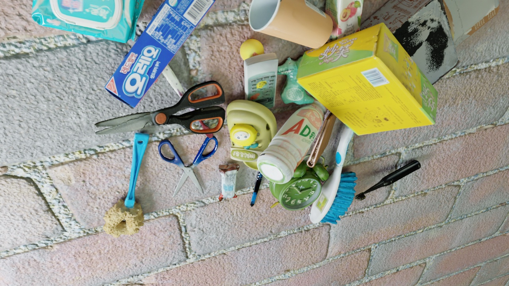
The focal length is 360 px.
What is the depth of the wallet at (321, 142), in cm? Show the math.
Opposite edges: (332, 114), (311, 167)
Real size parallel to the image plane: about 11.8 cm
Apparent size = sqrt((332 - 311)^2 + (167 - 114)^2) = 57 px
Depth = focal length * real size / apparent size = 360 * 11.8 / 57 = 74.5 cm
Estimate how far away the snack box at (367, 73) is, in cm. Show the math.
Opposite edges: (302, 57), (434, 123)
Real size parallel to the image plane: about 26.0 cm
Apparent size = sqrt((434 - 302)^2 + (123 - 57)^2) = 148 px
Depth = focal length * real size / apparent size = 360 * 26.0 / 148 = 63.2 cm
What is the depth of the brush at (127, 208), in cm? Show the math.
Opposite edges: (136, 132), (129, 234)
Real size parallel to the image plane: about 19.9 cm
Apparent size = sqrt((136 - 129)^2 + (234 - 132)^2) = 102 px
Depth = focal length * real size / apparent size = 360 * 19.9 / 102 = 70.2 cm
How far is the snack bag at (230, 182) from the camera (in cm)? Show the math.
Opposite edges: (229, 163), (229, 198)
Real size parallel to the image plane: about 7.5 cm
Apparent size = 198 - 163 = 35 px
Depth = focal length * real size / apparent size = 360 * 7.5 / 35 = 77.1 cm
